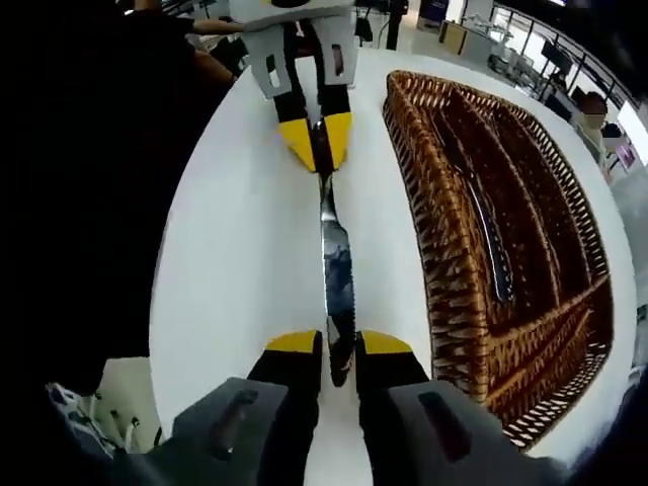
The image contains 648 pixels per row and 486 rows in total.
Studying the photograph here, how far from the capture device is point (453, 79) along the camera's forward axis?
292 millimetres

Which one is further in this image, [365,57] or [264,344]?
[365,57]

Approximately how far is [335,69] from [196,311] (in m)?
0.205

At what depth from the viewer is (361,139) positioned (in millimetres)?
196

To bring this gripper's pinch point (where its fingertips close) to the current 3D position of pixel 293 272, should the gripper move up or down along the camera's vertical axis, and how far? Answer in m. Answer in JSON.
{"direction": "up", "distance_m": 0.031}

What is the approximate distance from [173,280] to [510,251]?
279 mm

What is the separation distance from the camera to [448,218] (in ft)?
0.348

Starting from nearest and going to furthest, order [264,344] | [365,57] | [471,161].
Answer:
[264,344] < [471,161] < [365,57]

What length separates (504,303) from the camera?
4.78 inches

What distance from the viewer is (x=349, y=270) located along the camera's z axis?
13.6 cm

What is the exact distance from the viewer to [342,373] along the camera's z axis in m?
0.110

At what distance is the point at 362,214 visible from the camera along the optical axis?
162mm

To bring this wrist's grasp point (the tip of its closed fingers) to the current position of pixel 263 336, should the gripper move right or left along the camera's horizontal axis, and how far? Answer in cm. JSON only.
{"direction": "left", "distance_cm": 5.9}

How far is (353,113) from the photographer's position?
0.214 metres

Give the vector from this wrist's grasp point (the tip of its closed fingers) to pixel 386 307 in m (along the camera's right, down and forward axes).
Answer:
(0.022, -0.009, 0.007)

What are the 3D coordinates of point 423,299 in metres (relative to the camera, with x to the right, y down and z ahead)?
(0.061, 0.043, 0.135)

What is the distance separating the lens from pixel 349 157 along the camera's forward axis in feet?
0.607

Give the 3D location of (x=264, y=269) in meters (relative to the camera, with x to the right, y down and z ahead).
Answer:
(-0.050, 0.023, 0.145)

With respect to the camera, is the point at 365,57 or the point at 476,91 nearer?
the point at 476,91

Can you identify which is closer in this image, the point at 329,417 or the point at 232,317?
the point at 329,417

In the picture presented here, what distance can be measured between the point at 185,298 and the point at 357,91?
30.3 centimetres

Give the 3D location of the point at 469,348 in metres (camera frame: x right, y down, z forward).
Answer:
(0.065, 0.055, 0.080)

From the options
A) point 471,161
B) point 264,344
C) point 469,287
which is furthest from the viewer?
point 471,161

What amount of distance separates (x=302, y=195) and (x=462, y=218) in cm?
12.0

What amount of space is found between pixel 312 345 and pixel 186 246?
0.138 m

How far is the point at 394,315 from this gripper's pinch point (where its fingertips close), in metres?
0.028

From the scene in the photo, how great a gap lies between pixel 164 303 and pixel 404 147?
0.798ft
